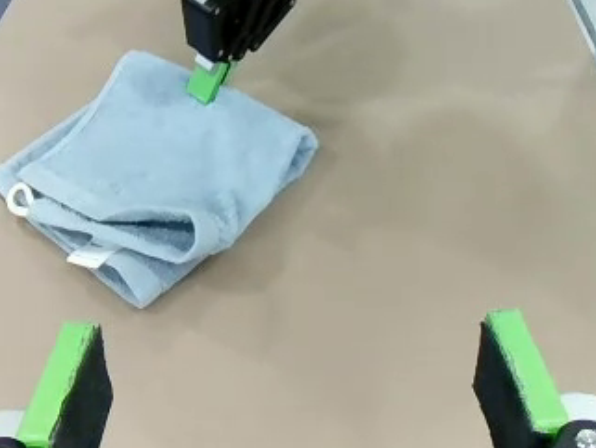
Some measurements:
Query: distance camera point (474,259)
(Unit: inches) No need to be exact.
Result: 18in
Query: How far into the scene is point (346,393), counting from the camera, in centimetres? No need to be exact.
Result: 40cm
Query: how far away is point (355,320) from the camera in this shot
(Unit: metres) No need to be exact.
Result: 0.43m
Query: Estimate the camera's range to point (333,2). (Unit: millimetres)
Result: 641mm
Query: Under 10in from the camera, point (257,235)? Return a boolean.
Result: False
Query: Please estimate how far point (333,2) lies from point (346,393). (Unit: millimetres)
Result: 399mm
